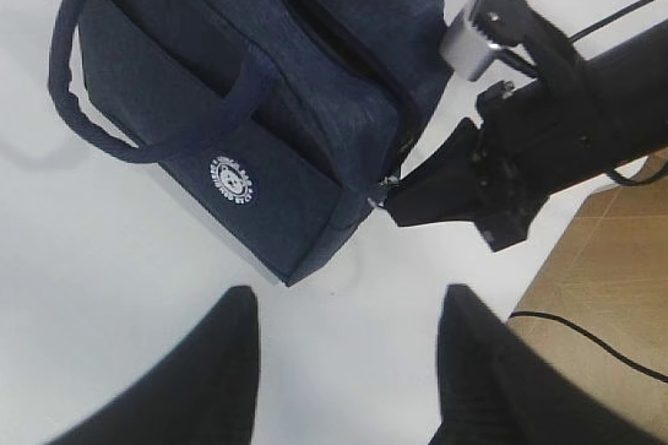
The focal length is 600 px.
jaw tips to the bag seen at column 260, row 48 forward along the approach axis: 16.1 cm.
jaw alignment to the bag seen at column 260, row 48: Left by 3.7 cm, then up by 3.1 cm.
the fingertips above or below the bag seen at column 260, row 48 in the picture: Below.
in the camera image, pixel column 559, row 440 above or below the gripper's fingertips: Below.
